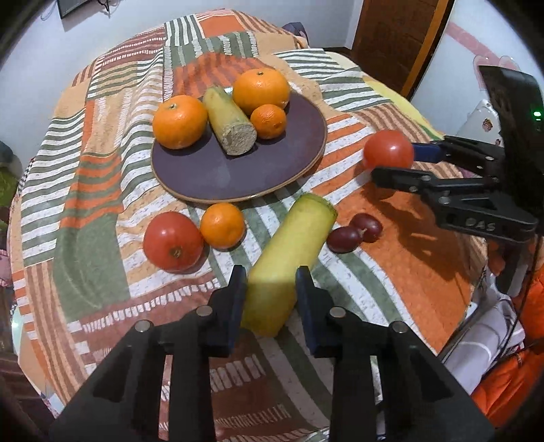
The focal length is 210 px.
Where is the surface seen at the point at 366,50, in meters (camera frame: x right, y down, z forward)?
(0.901, -1.630, 1.374)

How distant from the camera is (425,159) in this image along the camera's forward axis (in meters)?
0.153

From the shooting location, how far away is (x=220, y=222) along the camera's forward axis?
0.143 metres

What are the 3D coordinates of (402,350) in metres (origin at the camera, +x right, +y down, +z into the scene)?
(0.044, 0.045, 0.051)

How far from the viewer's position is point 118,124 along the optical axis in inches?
9.50

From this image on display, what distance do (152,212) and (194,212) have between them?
0.151 ft

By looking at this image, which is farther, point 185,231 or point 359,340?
point 185,231

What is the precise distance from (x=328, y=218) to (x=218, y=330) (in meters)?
0.108

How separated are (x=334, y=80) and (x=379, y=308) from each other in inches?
12.27

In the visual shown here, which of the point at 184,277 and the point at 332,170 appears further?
the point at 332,170

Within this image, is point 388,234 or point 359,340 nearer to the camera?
point 359,340

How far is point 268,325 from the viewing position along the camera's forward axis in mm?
115

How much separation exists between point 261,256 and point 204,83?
292 millimetres

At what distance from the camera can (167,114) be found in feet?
0.564

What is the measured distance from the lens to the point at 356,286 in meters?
0.131

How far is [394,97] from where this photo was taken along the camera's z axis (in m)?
0.315

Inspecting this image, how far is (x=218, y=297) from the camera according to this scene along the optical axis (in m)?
0.087

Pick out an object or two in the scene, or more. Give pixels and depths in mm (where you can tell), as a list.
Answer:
- yellow cane stalk [292,238]: 138 mm
- small orange [221,225]: 143 mm
- small mandarin [268,121]: 186 mm
- wooden door [390,41]
- purple plate [221,173]: 191 mm
